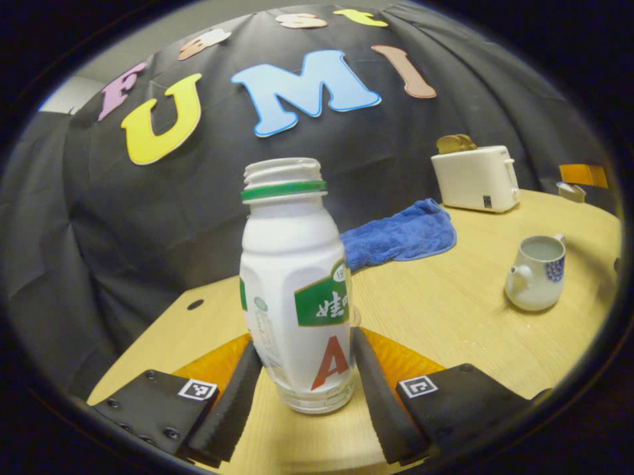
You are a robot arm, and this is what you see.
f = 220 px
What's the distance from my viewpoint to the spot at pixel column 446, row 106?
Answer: 51.8 cm
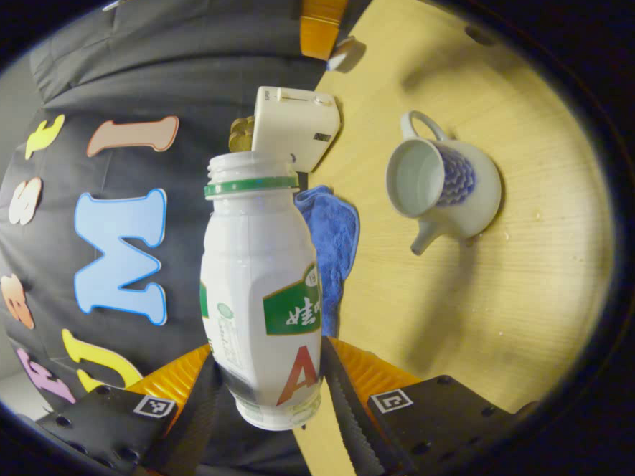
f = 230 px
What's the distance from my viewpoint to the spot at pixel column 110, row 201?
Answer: 43.2 cm
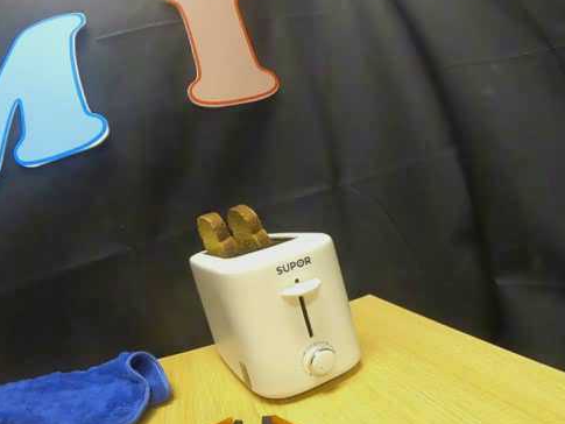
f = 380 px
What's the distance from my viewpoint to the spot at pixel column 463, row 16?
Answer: 43.0 cm
